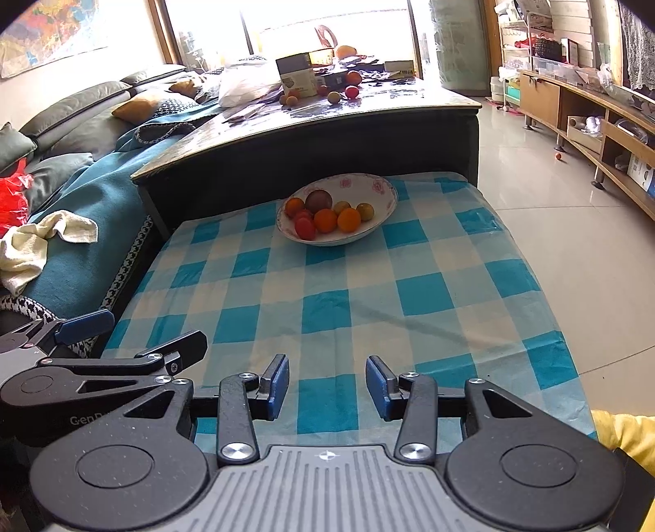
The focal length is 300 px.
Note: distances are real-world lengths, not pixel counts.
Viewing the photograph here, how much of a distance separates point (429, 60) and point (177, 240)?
2836mm

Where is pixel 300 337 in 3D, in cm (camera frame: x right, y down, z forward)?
(-3.0, 5.3, 33.0)

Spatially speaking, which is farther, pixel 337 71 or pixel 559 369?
pixel 337 71

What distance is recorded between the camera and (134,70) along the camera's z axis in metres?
1.481

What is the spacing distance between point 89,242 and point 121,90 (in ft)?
5.229

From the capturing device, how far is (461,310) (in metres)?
0.300

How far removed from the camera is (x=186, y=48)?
6.434ft

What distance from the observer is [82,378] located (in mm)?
93

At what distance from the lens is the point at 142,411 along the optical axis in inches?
2.71

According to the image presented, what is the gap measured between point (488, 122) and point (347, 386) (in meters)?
2.033

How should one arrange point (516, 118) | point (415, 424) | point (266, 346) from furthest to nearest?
1. point (516, 118)
2. point (266, 346)
3. point (415, 424)

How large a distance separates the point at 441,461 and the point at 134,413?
78mm

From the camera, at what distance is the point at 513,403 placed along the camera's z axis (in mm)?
69

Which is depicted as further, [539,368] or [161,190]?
[161,190]

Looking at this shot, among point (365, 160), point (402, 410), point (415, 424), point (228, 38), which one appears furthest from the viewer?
point (228, 38)

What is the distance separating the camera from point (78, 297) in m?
0.354

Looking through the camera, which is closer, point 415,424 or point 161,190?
point 415,424

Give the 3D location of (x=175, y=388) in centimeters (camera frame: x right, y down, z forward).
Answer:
(-4.7, 3.0, 8.1)

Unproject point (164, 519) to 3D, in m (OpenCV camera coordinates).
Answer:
(-0.027, 0.038, 0.034)

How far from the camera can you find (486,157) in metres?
1.174

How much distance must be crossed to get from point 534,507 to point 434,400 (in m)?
0.047

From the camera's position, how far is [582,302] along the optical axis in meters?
0.563

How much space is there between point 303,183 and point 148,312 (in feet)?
1.116
